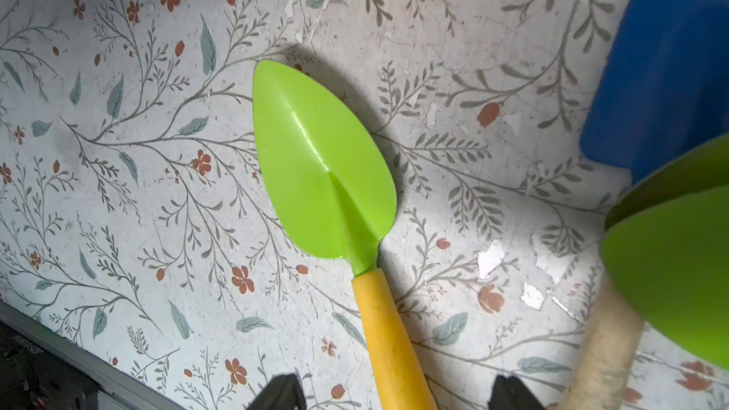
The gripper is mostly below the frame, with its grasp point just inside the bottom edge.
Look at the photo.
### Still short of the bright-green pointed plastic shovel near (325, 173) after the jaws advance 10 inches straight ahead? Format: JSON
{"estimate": false}

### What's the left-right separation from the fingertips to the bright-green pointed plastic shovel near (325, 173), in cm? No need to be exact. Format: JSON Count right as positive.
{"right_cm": -4}

